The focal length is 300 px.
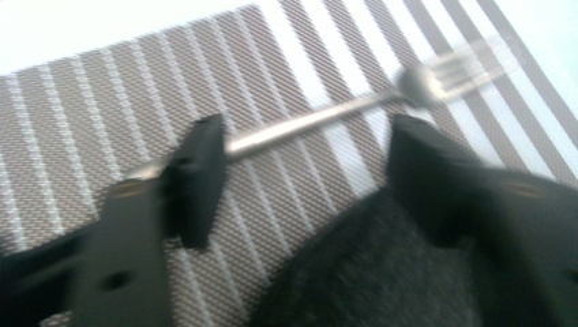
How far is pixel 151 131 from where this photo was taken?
4.71 inches

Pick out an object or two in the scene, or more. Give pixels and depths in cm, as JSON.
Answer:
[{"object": "fork", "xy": [327, 116], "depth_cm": 13.3}]

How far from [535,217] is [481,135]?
96 millimetres

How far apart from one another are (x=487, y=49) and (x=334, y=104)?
95 millimetres

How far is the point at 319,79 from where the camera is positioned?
0.138m

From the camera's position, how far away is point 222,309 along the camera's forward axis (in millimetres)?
107

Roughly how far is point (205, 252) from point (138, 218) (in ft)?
0.167

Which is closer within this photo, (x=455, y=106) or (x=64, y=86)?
(x=64, y=86)

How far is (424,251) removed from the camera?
115mm

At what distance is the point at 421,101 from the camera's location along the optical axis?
14.3cm

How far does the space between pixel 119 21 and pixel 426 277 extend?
0.553 feet

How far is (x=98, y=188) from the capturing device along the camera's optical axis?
111mm

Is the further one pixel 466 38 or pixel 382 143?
pixel 466 38

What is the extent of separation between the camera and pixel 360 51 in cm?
14.5

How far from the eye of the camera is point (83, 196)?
11.0cm

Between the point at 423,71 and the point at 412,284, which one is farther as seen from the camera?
the point at 423,71

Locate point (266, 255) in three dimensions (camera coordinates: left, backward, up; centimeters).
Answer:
(0.9, -11.4, -3.5)

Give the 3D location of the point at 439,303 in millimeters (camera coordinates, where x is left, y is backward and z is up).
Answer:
(-60, -117, -56)
